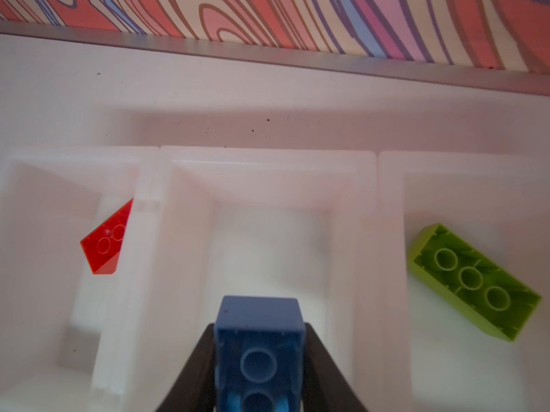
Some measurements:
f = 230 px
[request] Which wording, closer to or farther from, turns 'the red lego @ (101, 243) is ___ the lens than the blue lego @ (271, 381)' into a correct statement?
[reply] Farther from
[request] Suppose the blue lego @ (271, 381) and the green brick @ (493, 299) swapped spots. In the image, which side of the green brick @ (493, 299) would the blue lego @ (271, 381) then be on: left or right?
[reply] Right
[request] Using a camera frame where z increases straight out from the lens, is the z value of the blue lego @ (271, 381) smaller than that of the green brick @ (493, 299)?
[reply] Yes
[request] Picture a shutter sliding up over the image from the bottom. Which gets covered first: the red lego @ (101, 243) or the blue lego @ (271, 381)?
[reply] The blue lego
[request] In pixel coordinates, is x of the green brick @ (493, 299) minus x of the red lego @ (101, 243) negative or positive?
[reply] Positive
[request] If the camera image is displayed rotated a half-turn, which side, right or left, would the red lego @ (101, 243) be on relative to the blue lego @ (271, 381)?
[reply] Right
